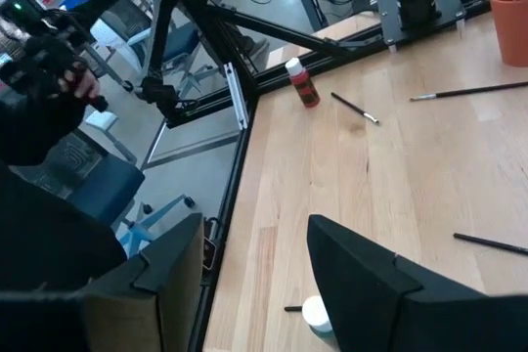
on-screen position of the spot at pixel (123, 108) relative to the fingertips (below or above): above
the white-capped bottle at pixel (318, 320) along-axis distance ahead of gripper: 120 mm
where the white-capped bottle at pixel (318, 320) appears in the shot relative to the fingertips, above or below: below
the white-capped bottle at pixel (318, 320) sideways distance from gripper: 68 mm to the right
